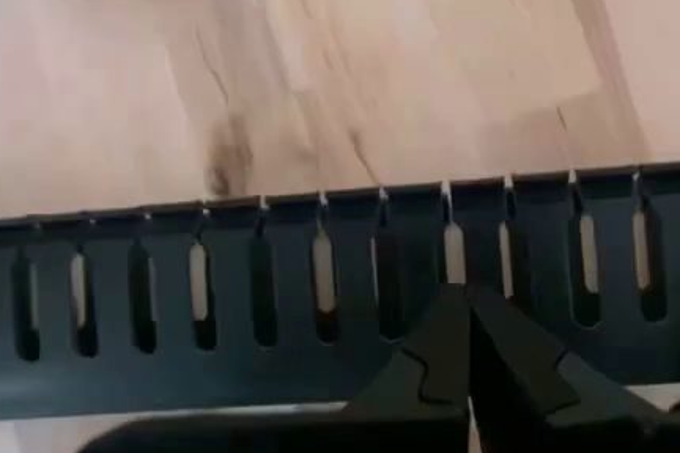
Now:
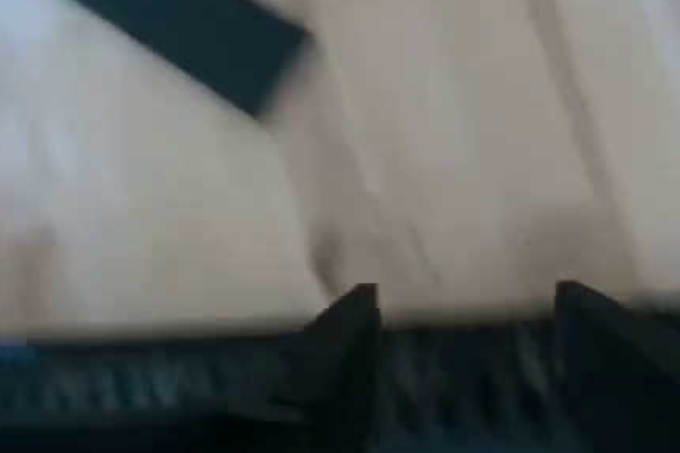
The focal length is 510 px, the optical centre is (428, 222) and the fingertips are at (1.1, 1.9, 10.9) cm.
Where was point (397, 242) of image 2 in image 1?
[332, 148]
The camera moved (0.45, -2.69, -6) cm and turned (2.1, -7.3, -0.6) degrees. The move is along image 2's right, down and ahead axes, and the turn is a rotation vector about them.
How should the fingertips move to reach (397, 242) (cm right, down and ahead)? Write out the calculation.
In image 1: (332, 148)
Lens distortion: small
With the camera's turn undone = (332, 148) rotated by (-2.1, 7.3, 0.6) degrees = (399, 167)
Disparity in y = 167 - 242 = -75 px
Pixels from centre = 167 - 222 = -55 px
Depth = (focal length · move down - pixels from centre · move ahead) / disparity = (510 · (-2.69) - (-55) · (-6)) / (-75) = (-1371.9 - 330) / (-75) = -1701.9 / (-75) = 22.7 cm
Right of the camera = (x - centre x) · depth / focal length = (397 - 428) · 22.7 / 510 = -1.4 cm
Down from the camera = (y - centre y) · depth / focal length = (242 - 222) · 22.7 / 510 = 0.9 cm
Offset = (right, down, depth) - fingertips = (-1.4, 0.9, 22.7) - (1.1, 1.9, 10.9) = (-2.5, -1.0, 11.8) cm
Is that point where the fingertips would close? no
